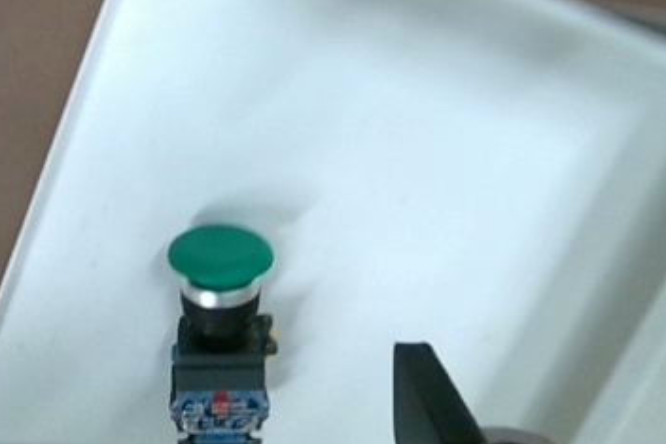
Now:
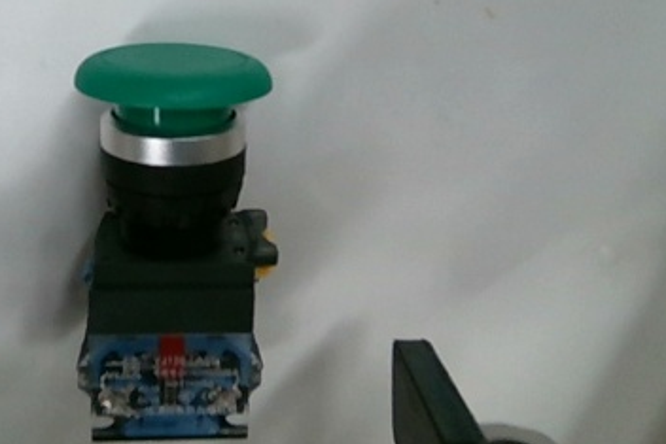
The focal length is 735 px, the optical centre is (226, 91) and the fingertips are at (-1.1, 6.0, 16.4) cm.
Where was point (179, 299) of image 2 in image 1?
[224, 373]
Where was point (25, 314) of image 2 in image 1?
[134, 373]
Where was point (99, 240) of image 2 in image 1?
[179, 336]
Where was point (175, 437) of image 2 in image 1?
out of view
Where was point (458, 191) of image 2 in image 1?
[385, 301]
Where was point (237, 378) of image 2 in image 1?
[256, 413]
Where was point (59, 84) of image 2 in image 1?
[153, 244]
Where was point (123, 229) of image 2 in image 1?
[193, 334]
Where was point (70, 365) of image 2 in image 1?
[164, 406]
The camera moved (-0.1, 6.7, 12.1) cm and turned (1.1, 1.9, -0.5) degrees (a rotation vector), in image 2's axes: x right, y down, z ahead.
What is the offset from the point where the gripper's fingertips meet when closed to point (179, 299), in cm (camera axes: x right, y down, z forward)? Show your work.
In image 1: (224, 373)
Lens distortion: small
With the camera's turn undone = (224, 373) rotated by (-1.1, -1.9, 0.5) degrees = (197, 389)
Disparity in y = 389 − 299 = 90 px
Pixels from centre = 389 − 91 = 298 px
Depth = (focal length × move down − pixels from centre × move ahead) / disparity = (735 × 6.7 − 298 × 12.1) / 90 = (4924.5 − 3605.8) / 90 = 1318.7 / 90 = 14.7 cm
Right of the camera = (x − centre x) × depth / focal length = (179 − 226) × 14.7 / 735 = -0.9 cm
Down from the camera = (y − centre y) × depth / focal length = (299 − 91) × 14.7 / 735 = 4.2 cm
Offset = (right, down, depth) − fingertips = (-0.9, 4.2, 14.7) − (-1.1, 6.0, 16.4) = (0.2, -1.8, -1.7) cm
Would the fingertips close on that exact spot? no
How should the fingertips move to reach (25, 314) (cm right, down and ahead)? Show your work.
In image 1: (134, 373)
Lens distortion: small
With the camera's turn undone = (134, 373) rotated by (-1.1, -1.9, 0.5) degrees = (106, 390)
Disparity in x = 106 − 25 = 81 px
Pixels from centre = 106 − 226 = -120 px
Depth = (focal length × move right − pixels from centre × move ahead) / disparity = (735 × (-0.1) − (-120) × 12.1) / 81 = (-73.5 − (-1452)) / 81 = 1378.5 / 81 = 17.0 cm
Right of the camera = (x − centre x) × depth / focal length = (25 − 226) × 17.0 / 735 = -4.6 cm
Down from the camera = (y − centre y) × depth / focal length = (314 − 91) × 17.0 / 735 = 5.2 cm
Offset = (right, down, depth) − fingertips = (-4.6, 5.2, 17.0) − (-1.1, 6.0, 16.4) = (-3.5, -0.8, 0.6) cm
Would the fingertips close on that exact spot? maybe
